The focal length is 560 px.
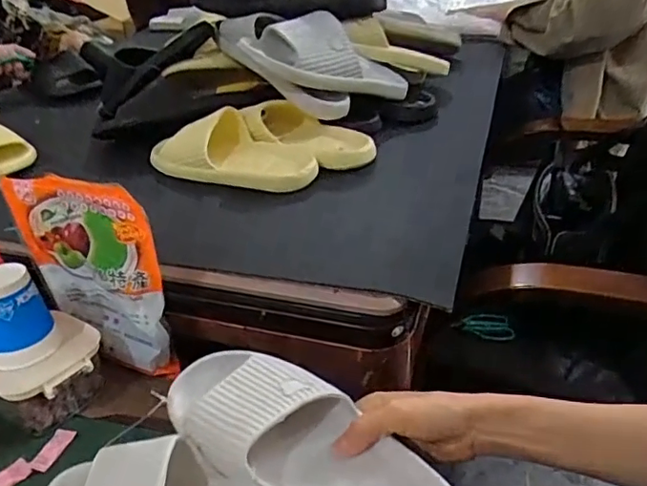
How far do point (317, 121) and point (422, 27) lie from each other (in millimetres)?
432

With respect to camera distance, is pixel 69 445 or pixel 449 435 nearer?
pixel 449 435

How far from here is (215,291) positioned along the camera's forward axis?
0.562m

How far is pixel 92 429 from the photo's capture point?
51.4 centimetres

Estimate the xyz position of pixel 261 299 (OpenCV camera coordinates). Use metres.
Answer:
(-0.062, 0.057, 0.545)

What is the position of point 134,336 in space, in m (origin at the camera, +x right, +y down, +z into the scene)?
(-0.202, 0.100, 0.571)

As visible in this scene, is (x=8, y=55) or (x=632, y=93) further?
(x=632, y=93)

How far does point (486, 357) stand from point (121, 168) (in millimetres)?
658

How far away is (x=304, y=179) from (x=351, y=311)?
0.233 m

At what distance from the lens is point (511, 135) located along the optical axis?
1.284 metres

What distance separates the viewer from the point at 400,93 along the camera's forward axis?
34.85 inches

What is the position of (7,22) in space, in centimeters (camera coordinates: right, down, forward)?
(-78.8, -54.5, 136.2)

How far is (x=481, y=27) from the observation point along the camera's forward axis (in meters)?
1.235

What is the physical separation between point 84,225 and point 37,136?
523 millimetres

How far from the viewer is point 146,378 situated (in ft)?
1.888

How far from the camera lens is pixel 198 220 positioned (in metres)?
0.661

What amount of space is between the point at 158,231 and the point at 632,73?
117.2cm

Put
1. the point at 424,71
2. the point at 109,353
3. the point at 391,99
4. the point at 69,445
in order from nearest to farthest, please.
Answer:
1. the point at 69,445
2. the point at 109,353
3. the point at 391,99
4. the point at 424,71

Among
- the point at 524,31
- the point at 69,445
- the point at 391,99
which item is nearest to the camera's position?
the point at 69,445

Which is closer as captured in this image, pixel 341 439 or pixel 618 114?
pixel 341 439

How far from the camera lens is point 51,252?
1.843 feet

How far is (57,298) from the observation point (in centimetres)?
59.5

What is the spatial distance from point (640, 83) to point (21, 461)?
1.446 m
